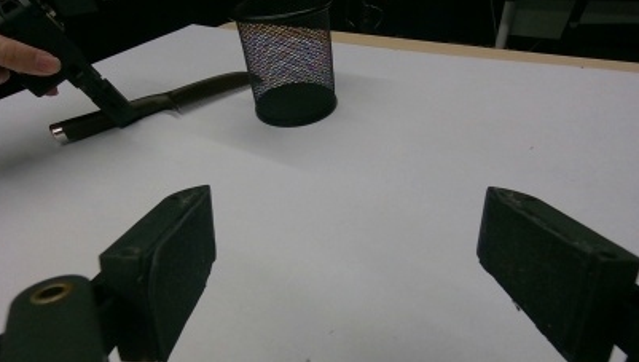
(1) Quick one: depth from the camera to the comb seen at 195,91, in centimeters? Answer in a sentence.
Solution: In camera coordinates, the comb seen at 195,91 has a depth of 37.5 cm.
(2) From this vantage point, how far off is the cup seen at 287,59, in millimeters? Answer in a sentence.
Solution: From where the picture was taken, the cup seen at 287,59 is about 284 mm away.
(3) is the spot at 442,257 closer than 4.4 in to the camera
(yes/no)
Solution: No
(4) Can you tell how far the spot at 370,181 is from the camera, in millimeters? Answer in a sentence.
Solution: The z-distance from the camera to the spot at 370,181 is 256 mm.
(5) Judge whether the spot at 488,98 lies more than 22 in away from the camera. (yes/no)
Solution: No
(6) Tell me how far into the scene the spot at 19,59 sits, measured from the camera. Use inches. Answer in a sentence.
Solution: The range from the camera to the spot at 19,59 is 10.2 in.
